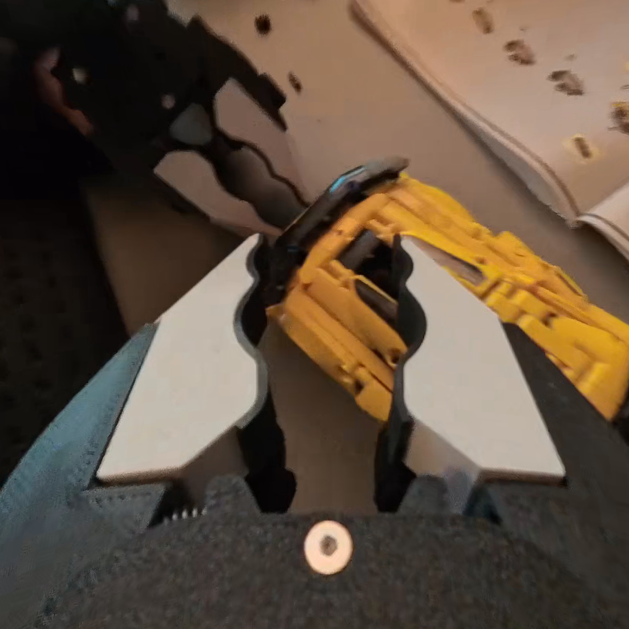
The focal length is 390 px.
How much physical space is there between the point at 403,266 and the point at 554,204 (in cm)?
17.2

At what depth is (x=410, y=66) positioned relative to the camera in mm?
280

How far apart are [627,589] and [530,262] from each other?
16.1cm

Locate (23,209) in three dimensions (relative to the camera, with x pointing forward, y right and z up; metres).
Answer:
(0.303, -0.220, 0.082)

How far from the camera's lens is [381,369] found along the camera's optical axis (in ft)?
0.623

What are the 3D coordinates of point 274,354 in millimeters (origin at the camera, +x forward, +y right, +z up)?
(253, -24, -24)

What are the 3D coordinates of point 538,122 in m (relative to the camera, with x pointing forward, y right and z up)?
(0.239, 0.150, 0.129)

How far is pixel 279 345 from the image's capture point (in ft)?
0.833

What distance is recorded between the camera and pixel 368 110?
0.284 metres

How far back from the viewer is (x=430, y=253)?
0.186 meters

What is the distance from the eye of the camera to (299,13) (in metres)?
0.325

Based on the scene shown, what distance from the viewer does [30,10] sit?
0.398 feet

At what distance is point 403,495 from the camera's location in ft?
0.698

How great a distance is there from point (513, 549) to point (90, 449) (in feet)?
0.216

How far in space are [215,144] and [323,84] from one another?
11.3 centimetres

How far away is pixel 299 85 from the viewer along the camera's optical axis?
30.1 cm
